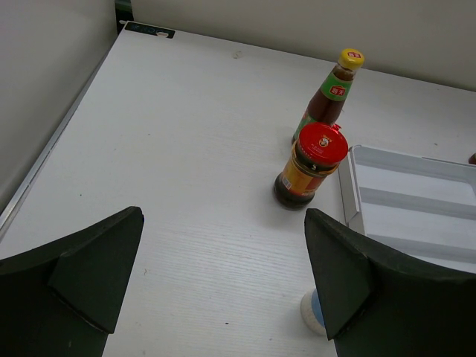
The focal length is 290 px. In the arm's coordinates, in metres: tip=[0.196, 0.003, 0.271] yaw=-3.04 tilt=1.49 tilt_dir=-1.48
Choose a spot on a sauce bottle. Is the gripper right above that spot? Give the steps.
Sauce bottle: at (326, 104)
Spot straight below the gripper: (191, 311)
Gap right in the image ≈ 0.172 m
Gap up in the image ≈ 0.274 m
Image right, in the arm's axes = (cos(yaw), sin(yaw)) = (cos(-3.04), sin(-3.04)) = (-0.995, -0.101)
Image up, in the arm's axes = (-sin(yaw), cos(yaw)) = (0.101, -0.995)
Move = gap right * image right + gap up * image up = 0.172 * (-0.995, -0.101) + 0.274 * (0.101, -0.995) = (-0.143, -0.290) m
Goal = tip + move = (0.196, 0.003) + (-0.143, -0.290) = (0.053, -0.287) m
Distance to move = sqrt((-0.143)^2 + (-0.290)^2) = 0.323 m
Lined up (within 0.02 m)? 0.323 >= 0.02, so no
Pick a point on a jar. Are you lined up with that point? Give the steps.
Jar: at (321, 146)
Spot straight below the gripper: (191, 311)
Gap right in the image ≈ 0.139 m
Gap up in the image ≈ 0.171 m
Image right, in the arm's axes = (cos(yaw), sin(yaw)) = (cos(-3.04), sin(-3.04)) = (-0.995, -0.101)
Image up, in the arm's axes = (-sin(yaw), cos(yaw)) = (0.101, -0.995)
Move = gap right * image right + gap up * image up = 0.139 * (-0.995, -0.101) + 0.171 * (0.101, -0.995) = (-0.121, -0.184) m
Goal = tip + move = (0.196, 0.003) + (-0.121, -0.184) = (0.075, -0.181) m
Distance to move = sqrt((-0.121)^2 + (-0.184)^2) = 0.220 m
Lined up (within 0.02 m)? 0.220 >= 0.02, so no
